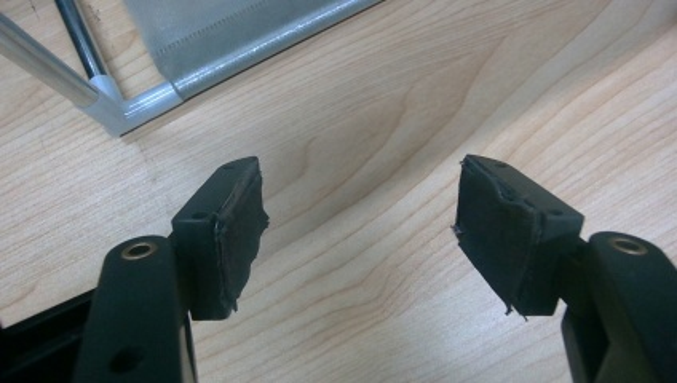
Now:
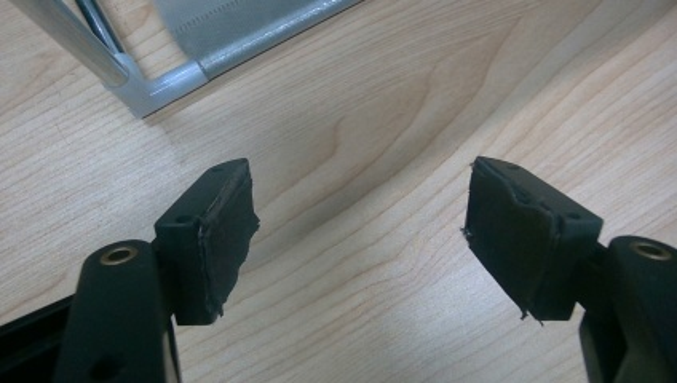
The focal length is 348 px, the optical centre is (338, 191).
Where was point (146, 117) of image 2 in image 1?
[123, 135]
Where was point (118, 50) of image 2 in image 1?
[101, 72]
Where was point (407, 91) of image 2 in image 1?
[382, 112]
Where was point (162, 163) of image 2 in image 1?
[134, 180]
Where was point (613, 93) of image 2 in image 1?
[607, 114]
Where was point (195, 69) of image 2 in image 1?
[169, 90]
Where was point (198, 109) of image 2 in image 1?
[173, 128]
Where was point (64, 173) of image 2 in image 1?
[44, 187]
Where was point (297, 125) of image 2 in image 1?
[268, 145]
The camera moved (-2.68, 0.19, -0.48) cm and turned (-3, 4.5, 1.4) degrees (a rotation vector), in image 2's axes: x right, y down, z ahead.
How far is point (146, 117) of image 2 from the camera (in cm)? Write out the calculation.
Match in image 1: (123, 135)
Lens distortion: small
With the camera's turn undone = (123, 135) rotated by (3, -4.5, -1.4) degrees = (79, 118)
Shift in x = 79 - 146 = -67 px
Pixels from centre = 79 - 338 = -259 px
Depth = (focal length · move right - pixels from centre · move ahead) / shift = (348 · (-2.68) - (-259) · (-0.48)) / (-67) = (-932.64 - 124.32) / (-67) = -1056.96 / (-67) = 15.8 cm
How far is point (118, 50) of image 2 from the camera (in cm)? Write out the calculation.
Match in image 1: (101, 72)
Lens distortion: small
With the camera's turn undone = (101, 72) rotated by (3, -4.5, -1.4) degrees = (50, 50)
Shift in x = 50 - 118 = -68 px
Pixels from centre = 50 - 338 = -288 px
Depth = (focal length · move right - pixels from centre · move ahead) / shift = (348 · (-2.68) - (-288) · (-0.48)) / (-68) = (-932.64 - 138.24) / (-68) = -1070.88 / (-68) = 15.7 cm
